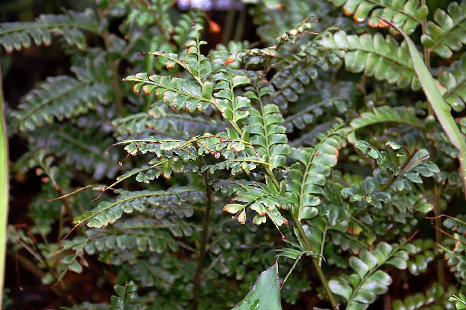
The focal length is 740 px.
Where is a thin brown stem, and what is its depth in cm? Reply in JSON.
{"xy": [438, 233], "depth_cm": 73.0}
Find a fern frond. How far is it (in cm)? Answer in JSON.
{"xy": [141, 204], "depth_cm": 62.4}
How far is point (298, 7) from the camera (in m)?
0.901
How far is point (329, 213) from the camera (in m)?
0.662
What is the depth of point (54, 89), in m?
0.894
